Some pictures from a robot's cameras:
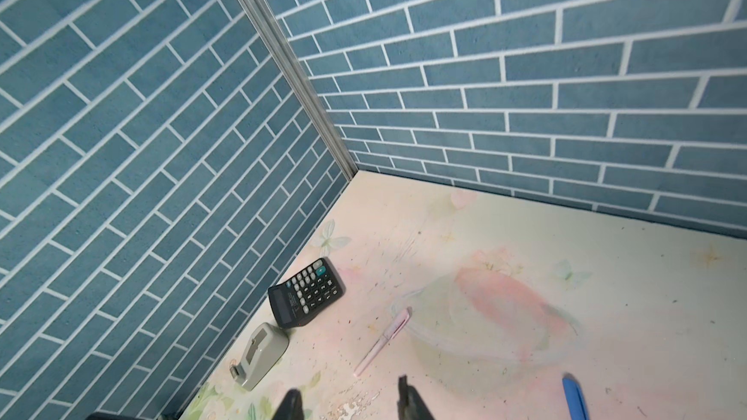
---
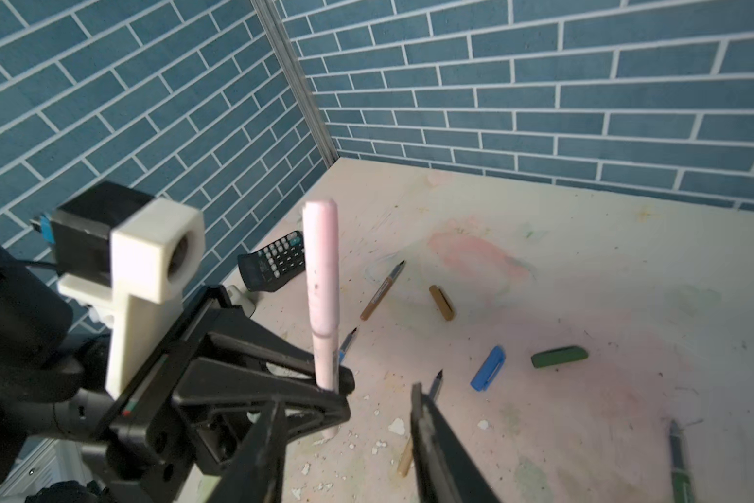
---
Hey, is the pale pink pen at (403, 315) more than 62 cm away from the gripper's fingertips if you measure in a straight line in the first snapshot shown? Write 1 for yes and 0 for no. 0
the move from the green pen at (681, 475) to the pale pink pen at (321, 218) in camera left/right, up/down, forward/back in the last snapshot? 30.9 cm to the left; 21.1 cm up; 17.6 cm back.
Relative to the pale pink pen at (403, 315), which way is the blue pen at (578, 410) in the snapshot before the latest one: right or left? Right.
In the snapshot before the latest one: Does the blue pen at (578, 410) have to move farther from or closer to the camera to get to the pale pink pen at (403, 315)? Farther.
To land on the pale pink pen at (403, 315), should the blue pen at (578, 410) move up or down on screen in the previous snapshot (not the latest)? Up.
